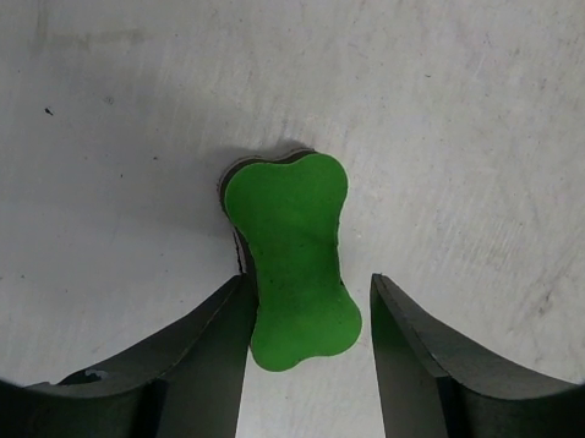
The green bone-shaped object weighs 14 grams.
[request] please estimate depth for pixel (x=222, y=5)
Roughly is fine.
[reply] 15 centimeters
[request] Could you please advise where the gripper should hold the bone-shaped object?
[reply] By its narrow middle
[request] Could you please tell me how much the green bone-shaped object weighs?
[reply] 14 grams
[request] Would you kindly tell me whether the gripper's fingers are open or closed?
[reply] The gripper's fingers are open.
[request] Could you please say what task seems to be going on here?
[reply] The gripper seems to be getting ready to pick up the green bone-shaped object.
